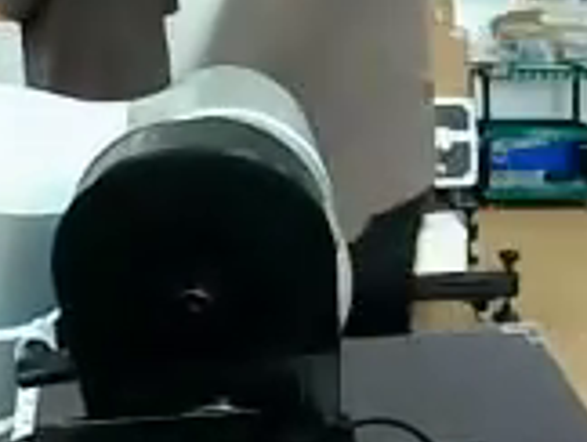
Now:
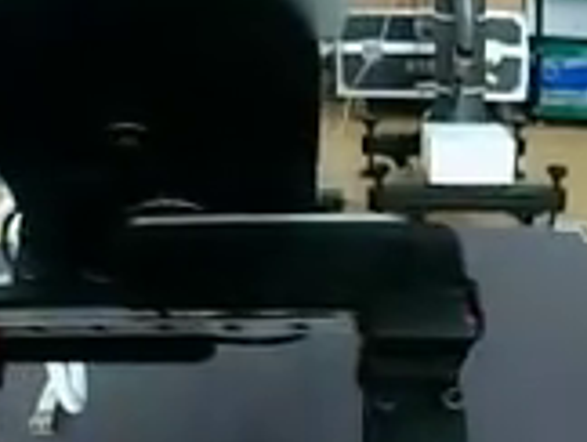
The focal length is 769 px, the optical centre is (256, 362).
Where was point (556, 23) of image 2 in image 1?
[503, 106]
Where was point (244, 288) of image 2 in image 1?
moved
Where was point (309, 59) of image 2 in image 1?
moved
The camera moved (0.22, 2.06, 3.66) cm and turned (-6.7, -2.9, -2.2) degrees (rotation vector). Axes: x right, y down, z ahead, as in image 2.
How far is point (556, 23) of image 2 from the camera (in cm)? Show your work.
Same point in image 1: (503, 106)
Lens distortion: too large to triangulate
Estimated depth ≈ 344.1 cm
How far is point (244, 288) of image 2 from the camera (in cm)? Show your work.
Same point in image 1: it moved, so can't triangulate
Estimated depth ≈ 16.4 cm
